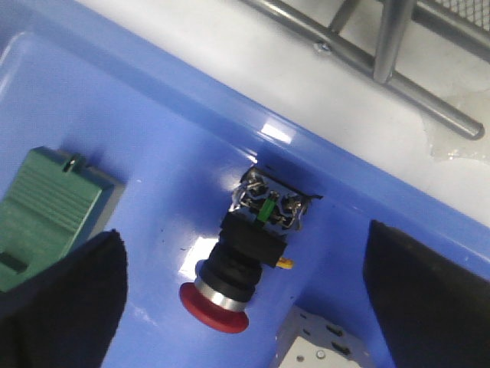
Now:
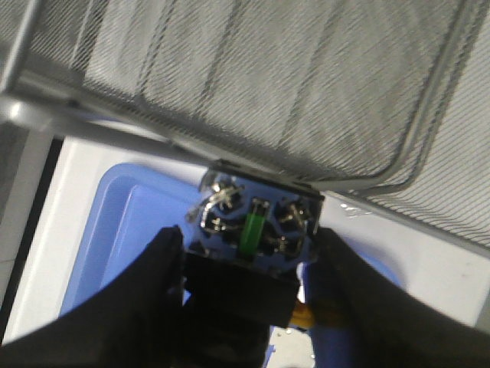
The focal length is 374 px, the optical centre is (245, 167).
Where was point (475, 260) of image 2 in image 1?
out of view
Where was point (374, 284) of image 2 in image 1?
on the gripper
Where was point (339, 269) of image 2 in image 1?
on the gripper
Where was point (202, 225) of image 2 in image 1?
moved
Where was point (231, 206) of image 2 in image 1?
moved
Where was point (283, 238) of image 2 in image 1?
moved
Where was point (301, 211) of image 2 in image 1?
moved
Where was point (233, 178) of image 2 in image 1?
moved
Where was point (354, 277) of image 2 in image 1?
on the gripper
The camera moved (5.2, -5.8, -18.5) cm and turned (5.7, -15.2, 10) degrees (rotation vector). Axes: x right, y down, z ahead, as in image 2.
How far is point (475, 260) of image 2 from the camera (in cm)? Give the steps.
In image 1: out of view, so can't triangulate
Depth ≈ 32.2 cm
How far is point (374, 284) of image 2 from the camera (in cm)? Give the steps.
In image 1: it moves with the camera, so can't triangulate
Depth ≈ 8.4 cm
